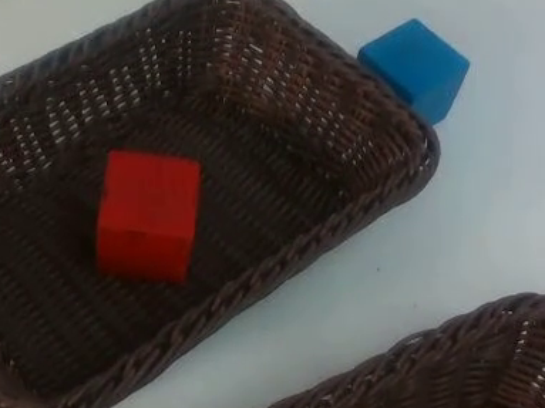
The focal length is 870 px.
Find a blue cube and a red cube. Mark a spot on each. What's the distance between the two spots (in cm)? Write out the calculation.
Blue cube: pixel (420, 66), depth ≈ 53.4 cm
Red cube: pixel (151, 195), depth ≈ 44.7 cm
Offset across the image ≈ 18.5 cm
Depth offset = 53.4 - 44.7 = 8.7 cm
Straight-line distance = √(offset across the image² + depth offset²) = √(18.5² + 8.7²) = 20.4 cm
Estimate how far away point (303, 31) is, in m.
0.519
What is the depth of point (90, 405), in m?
0.382
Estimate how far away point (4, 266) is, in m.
0.483
